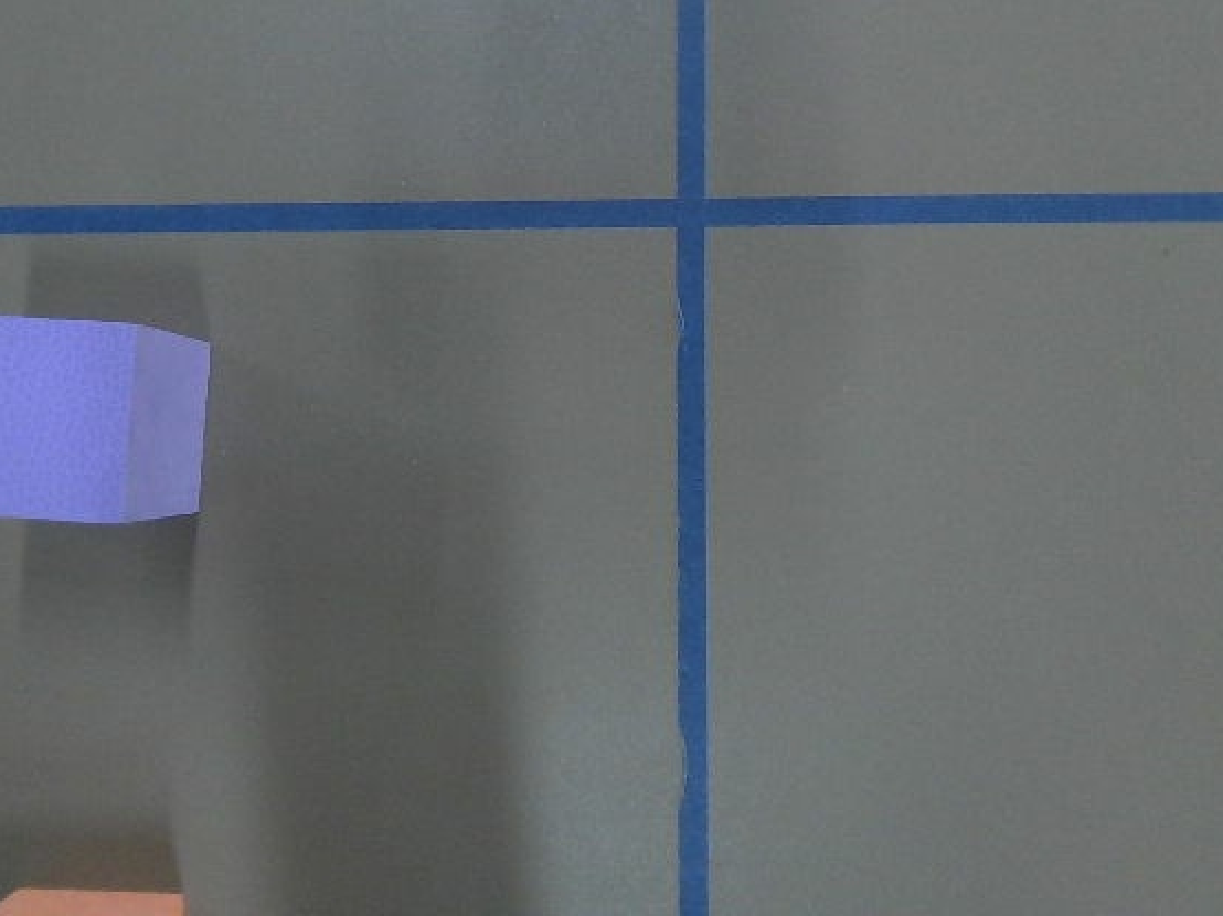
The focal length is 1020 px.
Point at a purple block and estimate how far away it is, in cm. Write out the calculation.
Location: (69, 420)
Opposite edges: (62, 519), (76, 320)
Span in pixels = √((76 - 62)² + (519 - 320)²) = 199 px
True span ≈ 5.9 cm
Distance from the camera = focal length × true span / span in pixels = 1020 × 5.9 / 199 = 30.2 cm
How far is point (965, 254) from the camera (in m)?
0.356
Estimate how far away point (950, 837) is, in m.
0.347
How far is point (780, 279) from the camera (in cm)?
35.8
